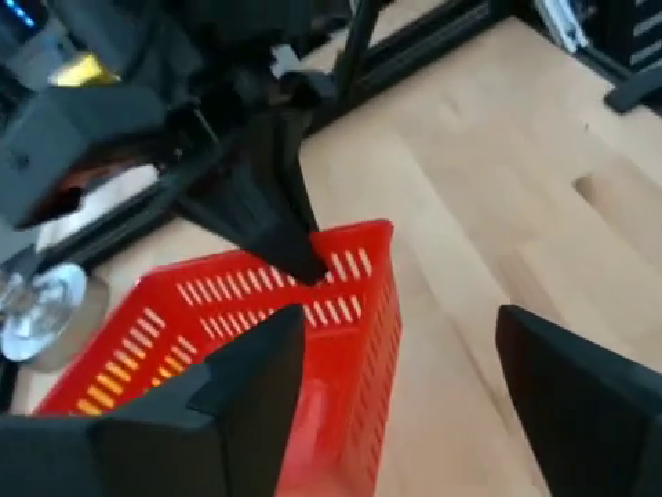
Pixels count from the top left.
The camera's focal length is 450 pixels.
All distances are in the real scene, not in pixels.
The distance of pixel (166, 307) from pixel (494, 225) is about 257 mm.
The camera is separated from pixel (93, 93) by 138 mm.
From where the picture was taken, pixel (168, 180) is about 192 mm away.
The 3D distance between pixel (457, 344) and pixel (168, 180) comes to 231 mm.
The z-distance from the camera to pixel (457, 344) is 324 mm.
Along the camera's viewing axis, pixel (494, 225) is 364 mm out.
